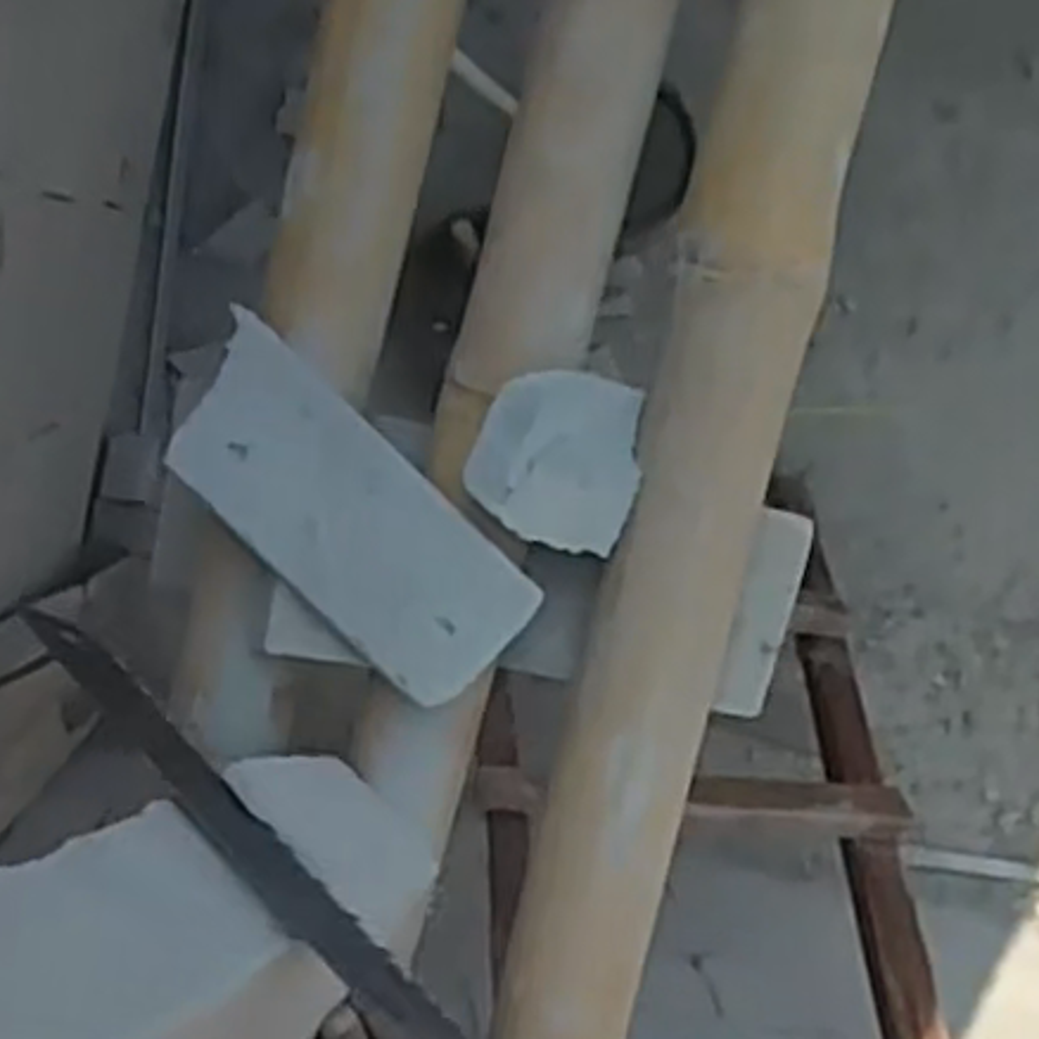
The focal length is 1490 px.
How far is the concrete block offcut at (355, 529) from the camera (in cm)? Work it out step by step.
Endpoints: (208, 388), (491, 663)
True size ≈ 17.3 cm
Apparent size = √((491 - 208)² + (663 - 388)²) = 395 px
Distance = focal length × true size / apparent size = 1490 × 17.3 / 395 = 65.3 cm
